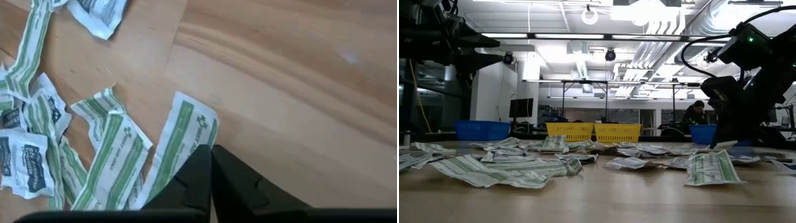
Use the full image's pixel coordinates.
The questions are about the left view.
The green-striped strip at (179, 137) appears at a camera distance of 11.8 cm.
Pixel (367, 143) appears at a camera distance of 8.0 cm.
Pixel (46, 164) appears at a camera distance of 16.8 cm.
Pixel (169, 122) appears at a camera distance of 12.1 cm.
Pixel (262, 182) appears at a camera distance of 7.2 cm.
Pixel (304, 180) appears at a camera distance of 8.9 cm.
